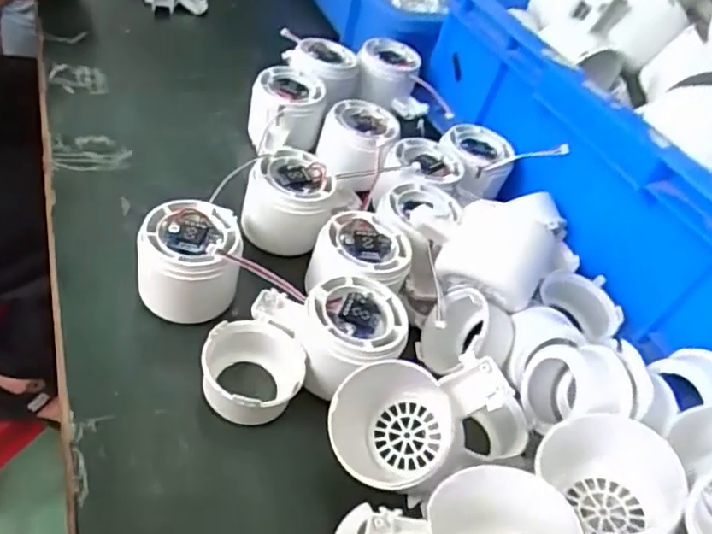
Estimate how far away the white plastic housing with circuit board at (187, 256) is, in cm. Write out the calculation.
Edges: (189, 199), (189, 324)
Real span ≈ 7.4 cm
Apparent span = 324 − 199 = 125 px
Focal length ≈ 600 px
Depth = focal length × real span / apparent span = 600 × 7.4 / 125 = 35.5 cm
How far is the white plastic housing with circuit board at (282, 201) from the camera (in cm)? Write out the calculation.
Edges: (288, 148), (288, 257)
Real span ≈ 7.4 cm
Apparent span = 257 − 148 = 109 px
Depth = focal length × real span / apparent span = 600 × 7.4 / 109 = 40.7 cm
